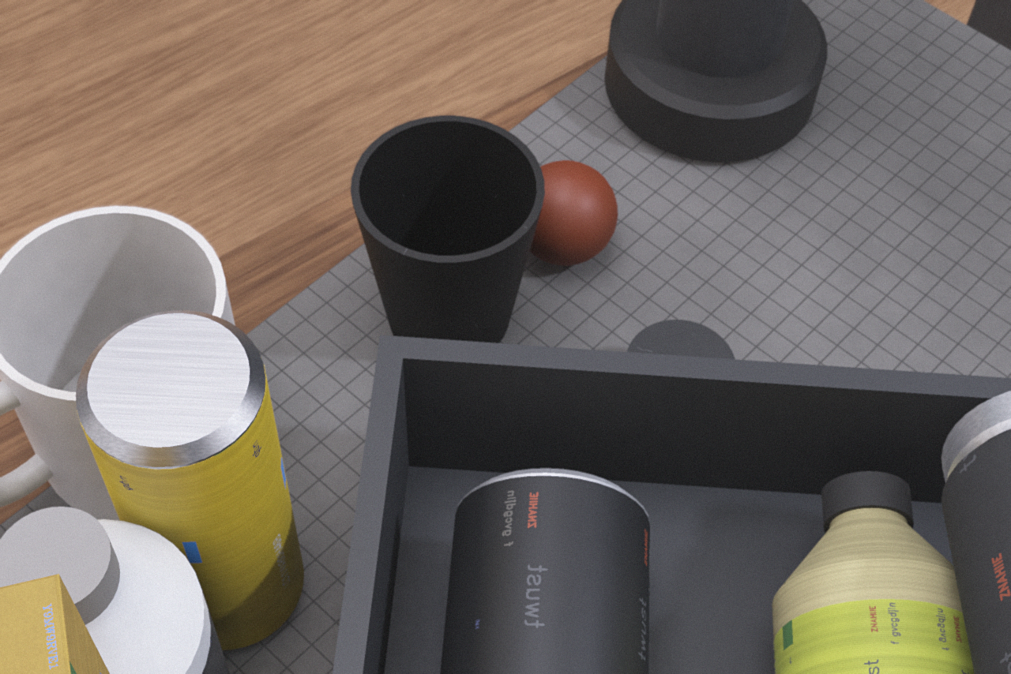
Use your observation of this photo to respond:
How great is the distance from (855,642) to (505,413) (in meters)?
0.142

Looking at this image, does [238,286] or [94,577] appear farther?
[238,286]

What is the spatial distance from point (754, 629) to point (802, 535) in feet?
0.140

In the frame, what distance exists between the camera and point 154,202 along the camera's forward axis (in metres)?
1.744

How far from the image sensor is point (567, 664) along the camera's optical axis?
0.431m

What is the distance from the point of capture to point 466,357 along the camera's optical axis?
48.6 centimetres

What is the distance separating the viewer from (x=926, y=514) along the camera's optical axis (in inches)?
21.18

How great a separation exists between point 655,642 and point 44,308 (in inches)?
9.75

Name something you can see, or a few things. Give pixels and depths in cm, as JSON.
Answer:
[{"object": "ball", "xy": [573, 214], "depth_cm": 57.2}, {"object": "cup", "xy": [448, 213], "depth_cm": 57.5}]

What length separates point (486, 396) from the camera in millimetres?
501

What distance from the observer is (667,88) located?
61.6cm

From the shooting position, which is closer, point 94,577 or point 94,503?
point 94,577

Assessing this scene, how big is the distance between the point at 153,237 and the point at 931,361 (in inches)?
12.03

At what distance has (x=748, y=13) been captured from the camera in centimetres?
59.1

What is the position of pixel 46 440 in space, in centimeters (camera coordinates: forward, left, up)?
(49.2, 15.5, -3.5)

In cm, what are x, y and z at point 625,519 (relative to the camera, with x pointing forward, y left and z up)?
(47.0, -3.9, -5.9)

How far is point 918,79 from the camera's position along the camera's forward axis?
673mm

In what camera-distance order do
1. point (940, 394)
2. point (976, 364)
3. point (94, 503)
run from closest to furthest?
1. point (940, 394)
2. point (94, 503)
3. point (976, 364)
